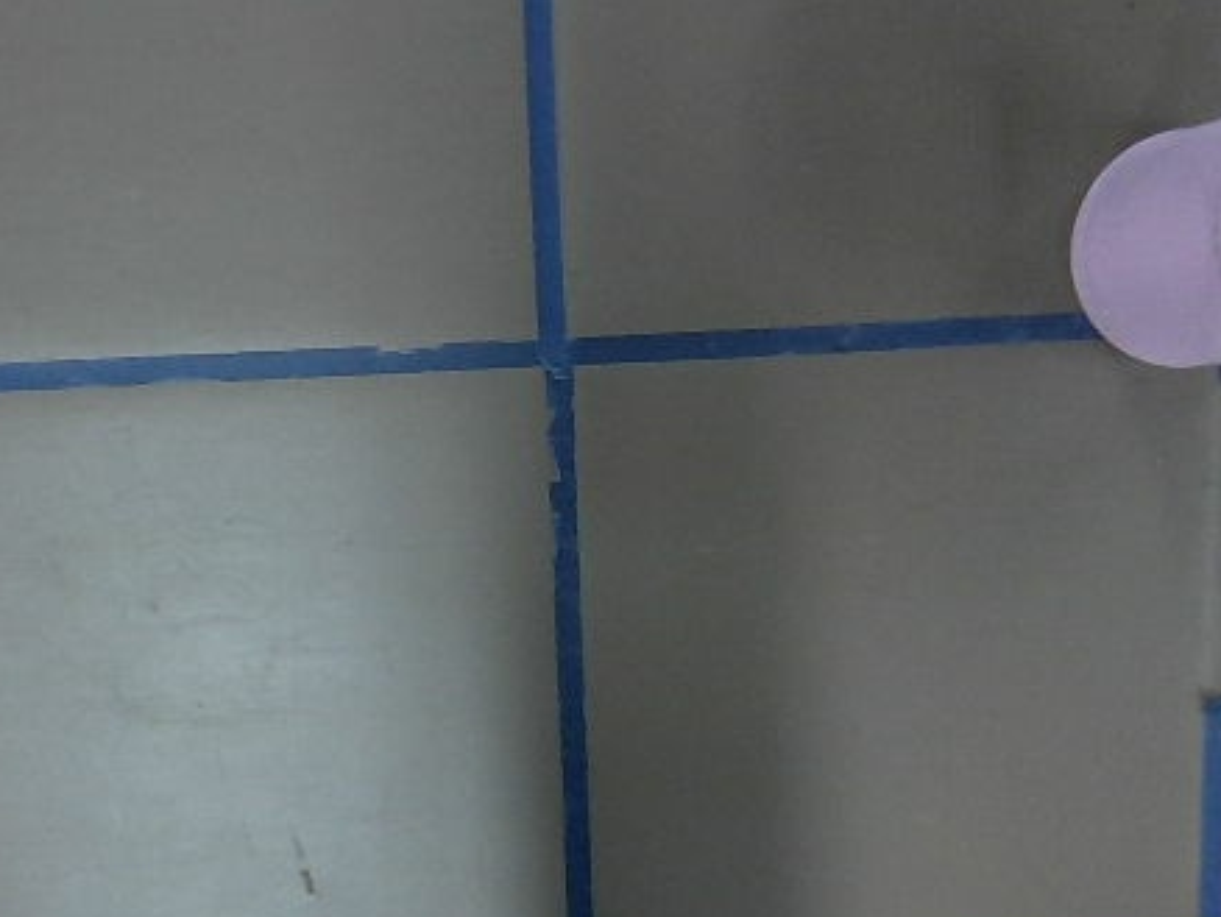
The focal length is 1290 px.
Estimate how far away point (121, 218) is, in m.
0.456
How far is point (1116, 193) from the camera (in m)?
0.431
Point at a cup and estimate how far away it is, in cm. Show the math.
Pixel: (1191, 260)
Edge pixels: (1191, 129), (1191, 363)
Size in the image = 363 − 129 = 234 px
True size ≈ 7.5 cm
Depth = focal length × true size ÷ size in the image = 1290 × 7.5 ÷ 234 = 41.3 cm
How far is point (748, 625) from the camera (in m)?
0.477
